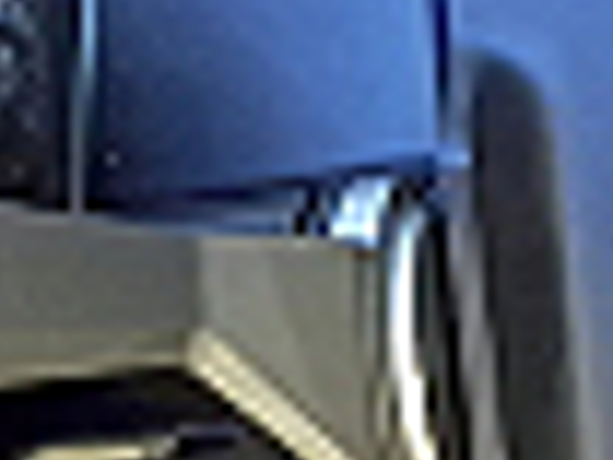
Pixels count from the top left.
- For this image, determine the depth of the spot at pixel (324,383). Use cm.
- 31.0 cm
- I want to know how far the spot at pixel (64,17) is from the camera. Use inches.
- 20.1 in
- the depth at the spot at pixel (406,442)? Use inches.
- 13.8 in
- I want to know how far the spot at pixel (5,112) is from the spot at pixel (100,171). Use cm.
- 17.1 cm
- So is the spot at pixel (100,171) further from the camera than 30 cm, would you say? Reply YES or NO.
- YES
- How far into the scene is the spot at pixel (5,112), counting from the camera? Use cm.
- 33.4 cm
